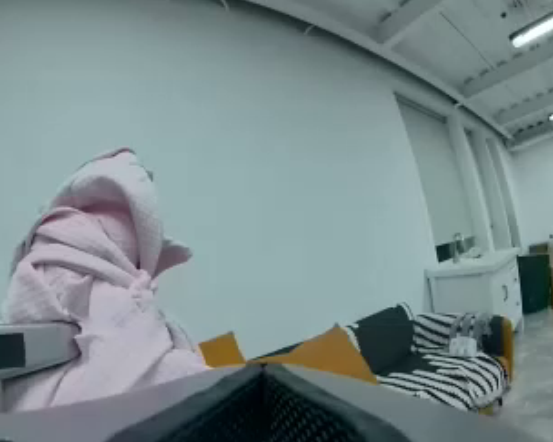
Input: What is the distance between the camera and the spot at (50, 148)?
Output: approximately 85 centimeters
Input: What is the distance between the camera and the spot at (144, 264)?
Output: approximately 21 centimeters
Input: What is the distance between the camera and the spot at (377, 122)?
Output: approximately 196 centimeters
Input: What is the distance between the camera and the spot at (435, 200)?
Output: approximately 255 centimeters
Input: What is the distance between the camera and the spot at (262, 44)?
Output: approximately 154 centimeters
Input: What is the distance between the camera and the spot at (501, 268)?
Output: approximately 164 centimeters
